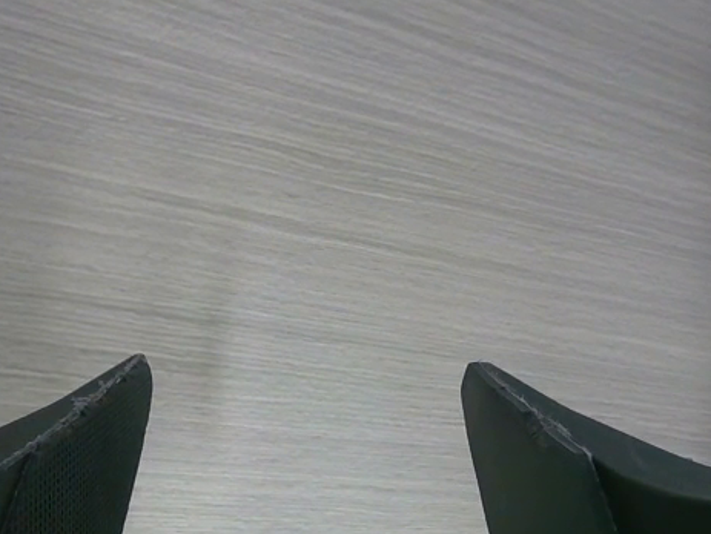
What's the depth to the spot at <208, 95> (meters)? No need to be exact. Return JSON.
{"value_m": 0.36}
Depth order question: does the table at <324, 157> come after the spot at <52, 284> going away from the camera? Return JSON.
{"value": true}
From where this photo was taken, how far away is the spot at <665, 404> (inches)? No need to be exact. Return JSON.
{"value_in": 19}
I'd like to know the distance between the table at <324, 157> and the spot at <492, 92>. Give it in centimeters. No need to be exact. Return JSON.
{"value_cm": 14}
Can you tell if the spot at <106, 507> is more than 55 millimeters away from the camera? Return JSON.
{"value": true}
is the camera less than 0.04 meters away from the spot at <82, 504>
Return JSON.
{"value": false}
